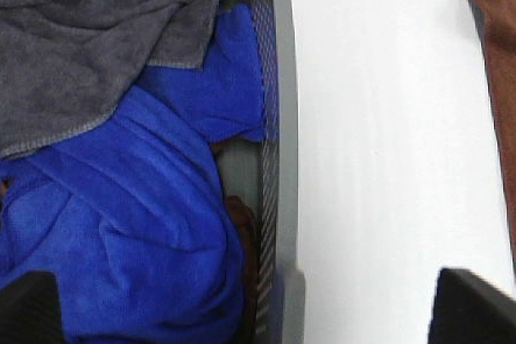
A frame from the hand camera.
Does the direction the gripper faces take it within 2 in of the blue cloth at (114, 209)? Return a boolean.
false
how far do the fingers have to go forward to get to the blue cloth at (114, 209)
Estimated 23.5 cm.
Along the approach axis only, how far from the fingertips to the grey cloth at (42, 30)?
Close to 34.2 cm.
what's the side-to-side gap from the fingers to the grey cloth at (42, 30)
14.8 cm to the left, roughly.
